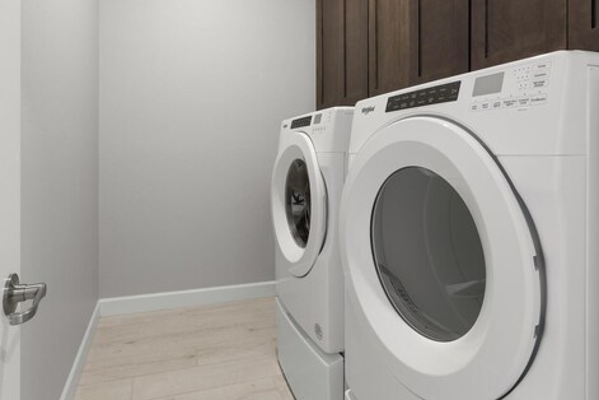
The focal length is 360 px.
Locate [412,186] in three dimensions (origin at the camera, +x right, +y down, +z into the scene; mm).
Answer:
(291, -38, 956)

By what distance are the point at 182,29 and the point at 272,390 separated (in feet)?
6.76

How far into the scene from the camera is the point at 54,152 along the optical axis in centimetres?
114

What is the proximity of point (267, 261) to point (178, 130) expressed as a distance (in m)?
1.06

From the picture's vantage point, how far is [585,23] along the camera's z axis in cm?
92

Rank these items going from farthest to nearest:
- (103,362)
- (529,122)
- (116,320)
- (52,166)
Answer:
(116,320) > (103,362) > (52,166) > (529,122)

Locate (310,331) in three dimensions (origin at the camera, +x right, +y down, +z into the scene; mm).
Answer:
(35, 461, 1302)

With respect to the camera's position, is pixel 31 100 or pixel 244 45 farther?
pixel 244 45

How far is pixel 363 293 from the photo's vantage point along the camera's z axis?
93 cm

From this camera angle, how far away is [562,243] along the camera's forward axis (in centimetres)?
56

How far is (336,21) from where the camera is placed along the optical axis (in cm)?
210

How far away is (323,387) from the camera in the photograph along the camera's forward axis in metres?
1.23

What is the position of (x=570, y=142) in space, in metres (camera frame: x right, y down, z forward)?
(0.40, -0.09, 0.55)

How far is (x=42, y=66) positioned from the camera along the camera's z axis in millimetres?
999

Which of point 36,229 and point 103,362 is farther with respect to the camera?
point 103,362

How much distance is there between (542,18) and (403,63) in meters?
0.58

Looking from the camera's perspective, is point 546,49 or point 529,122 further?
point 546,49

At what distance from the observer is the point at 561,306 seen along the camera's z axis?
0.57 meters

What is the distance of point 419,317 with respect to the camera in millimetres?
898

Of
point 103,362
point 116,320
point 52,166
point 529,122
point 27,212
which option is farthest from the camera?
point 116,320

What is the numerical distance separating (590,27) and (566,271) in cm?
71

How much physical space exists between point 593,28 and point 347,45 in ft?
4.17

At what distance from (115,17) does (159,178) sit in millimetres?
999
